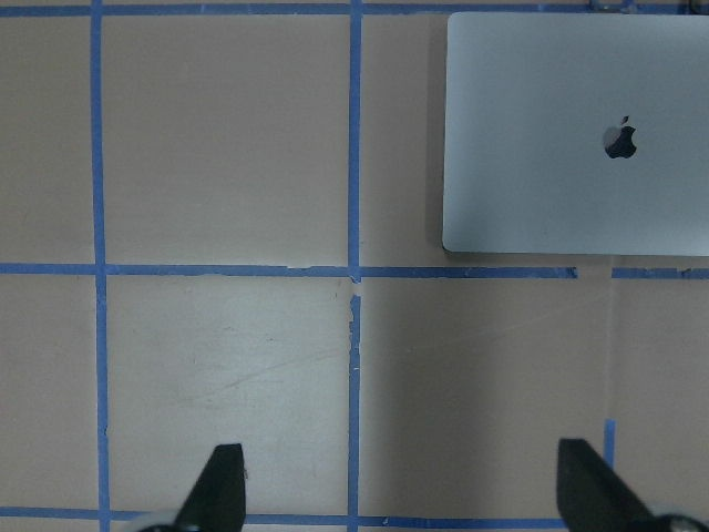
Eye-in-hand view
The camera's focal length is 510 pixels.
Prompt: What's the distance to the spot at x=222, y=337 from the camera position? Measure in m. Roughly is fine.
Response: About 0.49m

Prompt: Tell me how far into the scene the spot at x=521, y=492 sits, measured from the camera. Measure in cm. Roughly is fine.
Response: About 49cm

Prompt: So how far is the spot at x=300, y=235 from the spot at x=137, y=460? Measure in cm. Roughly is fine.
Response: About 27cm

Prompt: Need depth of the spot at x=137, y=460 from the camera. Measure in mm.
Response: About 493mm

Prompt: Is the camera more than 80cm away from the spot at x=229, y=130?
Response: No

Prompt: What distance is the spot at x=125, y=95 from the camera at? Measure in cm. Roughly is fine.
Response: About 47cm

